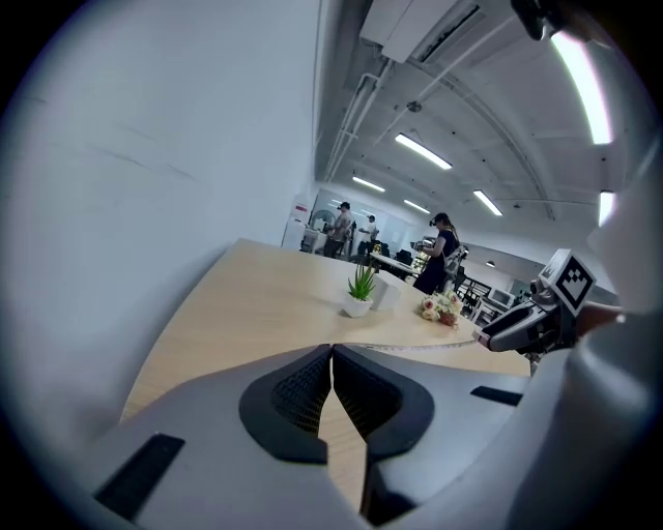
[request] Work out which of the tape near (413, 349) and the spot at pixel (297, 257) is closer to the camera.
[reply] tape near (413, 349)
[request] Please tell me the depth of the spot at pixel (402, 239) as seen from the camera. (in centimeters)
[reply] 465.1
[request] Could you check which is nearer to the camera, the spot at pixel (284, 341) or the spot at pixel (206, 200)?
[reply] spot at pixel (284, 341)
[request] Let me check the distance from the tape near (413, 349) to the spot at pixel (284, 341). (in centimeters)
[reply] 26.0
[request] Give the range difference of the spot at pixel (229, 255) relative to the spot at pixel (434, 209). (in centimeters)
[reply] -410.0
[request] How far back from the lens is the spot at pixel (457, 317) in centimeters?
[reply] 44.3
